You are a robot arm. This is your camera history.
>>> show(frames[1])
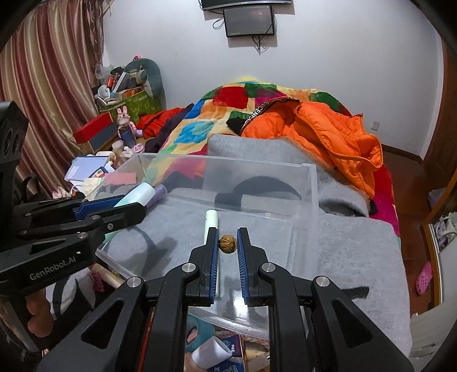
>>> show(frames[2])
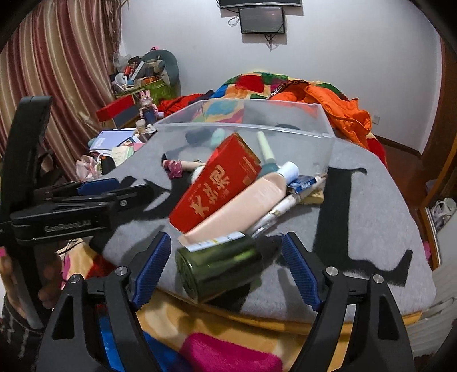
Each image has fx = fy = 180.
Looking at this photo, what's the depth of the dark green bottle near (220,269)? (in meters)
0.099m
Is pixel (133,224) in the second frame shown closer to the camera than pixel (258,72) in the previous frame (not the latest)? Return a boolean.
true
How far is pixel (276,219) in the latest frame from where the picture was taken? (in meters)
0.168m
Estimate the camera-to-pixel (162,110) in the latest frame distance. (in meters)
1.194m
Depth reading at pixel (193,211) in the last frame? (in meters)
0.150m
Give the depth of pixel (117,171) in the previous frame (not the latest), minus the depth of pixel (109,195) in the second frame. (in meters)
0.108m
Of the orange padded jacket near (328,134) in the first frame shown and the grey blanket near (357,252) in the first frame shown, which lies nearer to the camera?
the grey blanket
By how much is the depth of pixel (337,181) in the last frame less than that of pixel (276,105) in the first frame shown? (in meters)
0.220m
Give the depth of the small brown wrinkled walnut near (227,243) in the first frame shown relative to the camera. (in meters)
0.115m
